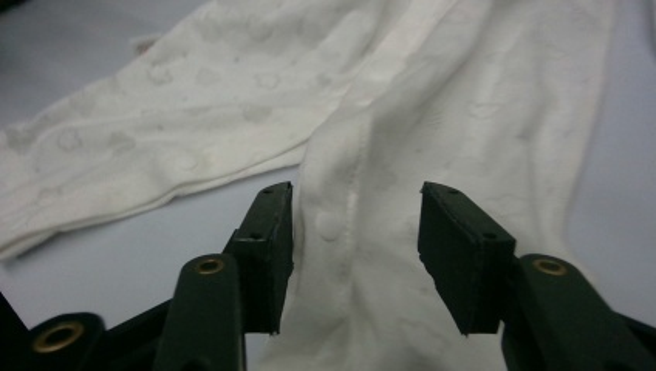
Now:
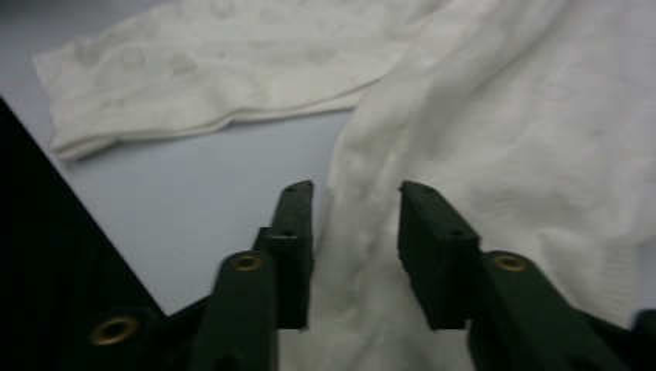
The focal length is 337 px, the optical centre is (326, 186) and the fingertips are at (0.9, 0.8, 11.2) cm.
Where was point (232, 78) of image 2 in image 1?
[172, 150]
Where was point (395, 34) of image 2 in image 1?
[330, 82]
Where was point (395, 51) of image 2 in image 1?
[331, 101]
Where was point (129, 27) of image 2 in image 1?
[62, 106]
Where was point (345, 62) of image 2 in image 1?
[283, 119]
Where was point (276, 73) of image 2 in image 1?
[215, 139]
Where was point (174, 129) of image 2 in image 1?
[115, 211]
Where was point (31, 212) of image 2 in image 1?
out of view
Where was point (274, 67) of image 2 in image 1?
[213, 133]
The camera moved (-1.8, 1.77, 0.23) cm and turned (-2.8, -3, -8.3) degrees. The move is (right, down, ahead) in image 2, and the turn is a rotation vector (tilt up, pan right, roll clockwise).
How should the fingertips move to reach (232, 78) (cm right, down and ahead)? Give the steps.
In image 1: (172, 150)
Lens distortion: small
With the camera's turn undone = (172, 150) rotated by (2.8, 3, 8.3) degrees = (200, 114)
Parallax in y = 114 - 78 = 36 px
Pixels from centre = 114 - 186 = -72 px
Depth = (focal length × move down - pixels from centre × move ahead) / parallax = (337 × 1.77 - (-72) × 0.23) / 36 = (596.49 - (-16.56)) / 36 = 613.05 / 36 = 17.0 cm
Right of the camera = (x - centre x) × depth / focal length = (232 - 326) × 17.0 / 337 = -4.7 cm
Down from the camera = (y - centre y) × depth / focal length = (78 - 186) × 17.0 / 337 = -5.4 cm
From the fingertips = (right, down, depth) - fingertips = (-4.7, -5.4, 17.0) - (0.9, 0.8, 11.2) = (-5.6, -6.2, 5.8) cm
If I closed now, would that point be between the fingertips? no
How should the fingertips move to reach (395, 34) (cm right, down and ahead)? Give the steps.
In image 1: (330, 82)
Lens distortion: small
With the camera's turn undone = (330, 82) rotated by (2.8, 3, 8.3) degrees = (364, 66)
Parallax in y = 66 - 34 = 32 px
Pixels from centre = 66 - 186 = -120 px
Depth = (focal length × move down - pixels from centre × move ahead) / parallax = (337 × 1.77 - (-120) × 0.23) / 32 = (596.49 - (-27.6)) / 32 = 624.09 / 32 = 19.5 cm
Right of the camera = (x - centre x) × depth / focal length = (395 - 326) × 19.5 / 337 = 4.0 cm
Down from the camera = (y - centre y) × depth / focal length = (34 - 186) × 19.5 / 337 = -8.8 cm
From the fingertips = (right, down, depth) - fingertips = (4.0, -8.8, 19.5) - (0.9, 0.8, 11.2) = (3.1, -9.6, 8.3) cm
If I closed now, would that point be between the fingertips? no
